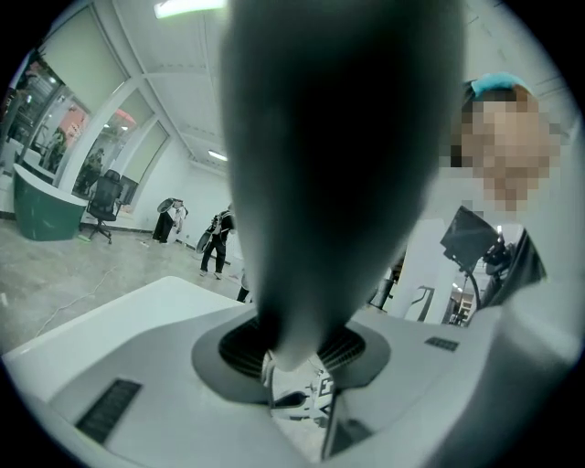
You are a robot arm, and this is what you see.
Of the two, the spot at pixel (x=217, y=175) and the spot at pixel (x=217, y=132), the farther is the spot at pixel (x=217, y=175).
Of the two, the spot at pixel (x=171, y=169) and the spot at pixel (x=409, y=256), the farther is the spot at pixel (x=171, y=169).
Of the two, the spot at pixel (x=213, y=178) and the spot at pixel (x=191, y=131), the farther is the spot at pixel (x=213, y=178).
The spot at pixel (x=192, y=268) appears at a camera distance of 2.59 m.
The straight-line distance between the spot at pixel (x=217, y=132) and the spot at pixel (x=191, y=131) is 0.74 m.
